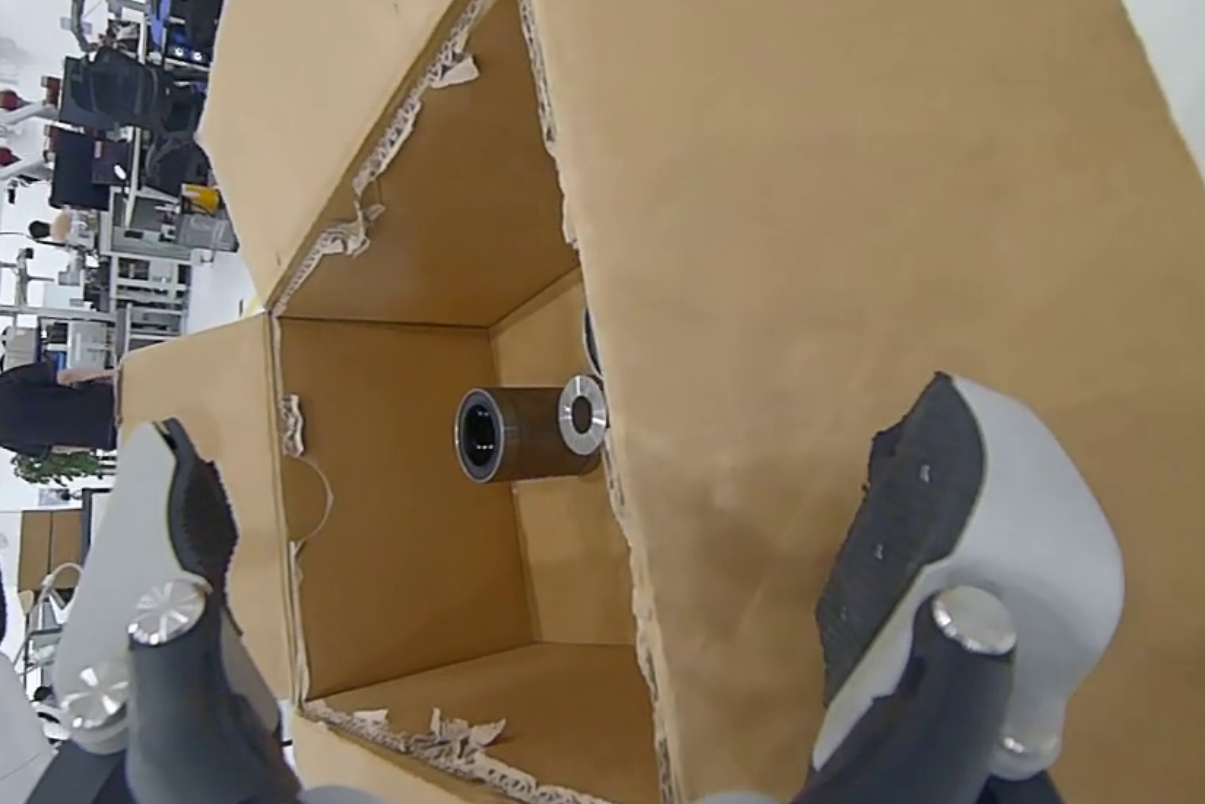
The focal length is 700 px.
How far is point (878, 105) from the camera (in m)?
0.15
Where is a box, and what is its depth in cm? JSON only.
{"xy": [817, 100], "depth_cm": 15.3}
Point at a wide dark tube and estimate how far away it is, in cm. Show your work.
Location: (506, 431)
Edge pixels: (527, 388), (527, 478)
Size in pixels = 478 - 388 = 90 px
Physical size: about 4.9 cm
Depth = focal length * physical size / size in pixels = 700 * 4.9 / 90 = 38.1 cm
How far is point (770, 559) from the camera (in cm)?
14.3
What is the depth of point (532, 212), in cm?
34.2
